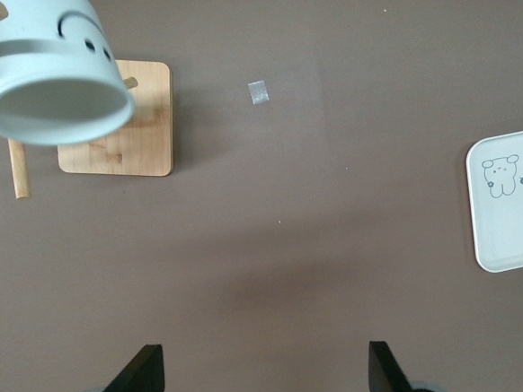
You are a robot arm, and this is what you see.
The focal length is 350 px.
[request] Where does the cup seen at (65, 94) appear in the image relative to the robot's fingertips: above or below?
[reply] Above.
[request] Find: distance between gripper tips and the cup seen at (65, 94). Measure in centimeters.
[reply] ~24.1 centimeters.
